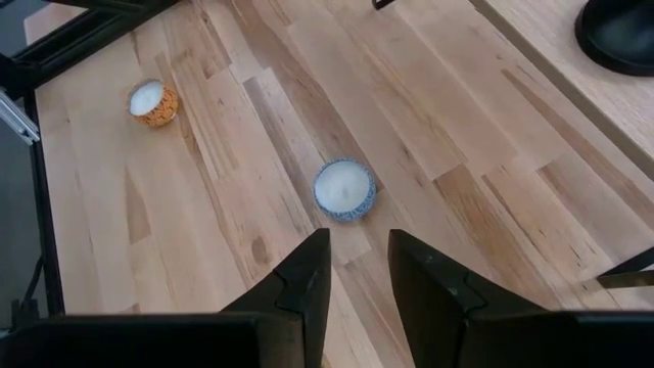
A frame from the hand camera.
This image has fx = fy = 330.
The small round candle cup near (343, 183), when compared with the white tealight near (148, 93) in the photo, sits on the right.
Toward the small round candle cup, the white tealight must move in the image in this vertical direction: down.
